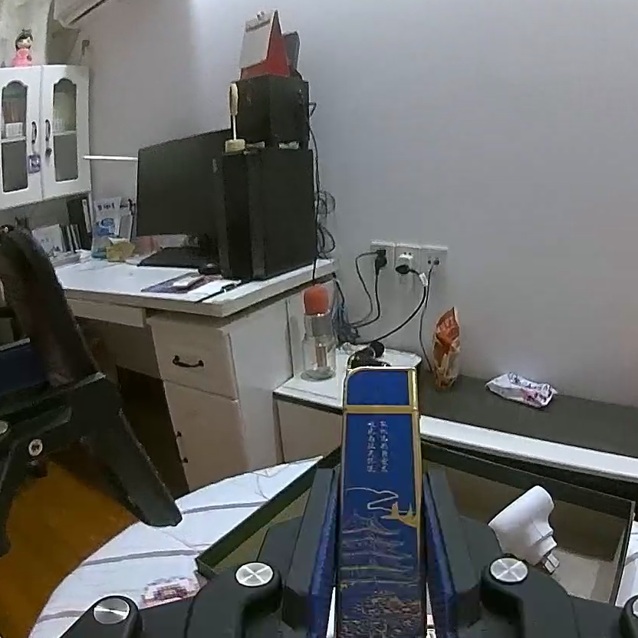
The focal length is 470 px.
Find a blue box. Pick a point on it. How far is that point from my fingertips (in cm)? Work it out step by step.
Where the fingertips would meet: pixel (380, 497), depth ≈ 12.9 cm
Blue box: pixel (381, 515), depth ≈ 9.9 cm
Ahead = object depth − fingertip depth = 9.9 − 12.9 = -3.0 cm
Right of the fingertips ≈ 0.0 cm
Down from the fingertips ≈ -0.4 cm
Total distance = √(ahead² + right² + down²) = √((-3.0)² + 0.0² + (-0.4)²) = 3.0 cm
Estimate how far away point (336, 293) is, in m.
1.518
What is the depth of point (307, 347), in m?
1.339
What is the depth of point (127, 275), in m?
1.445
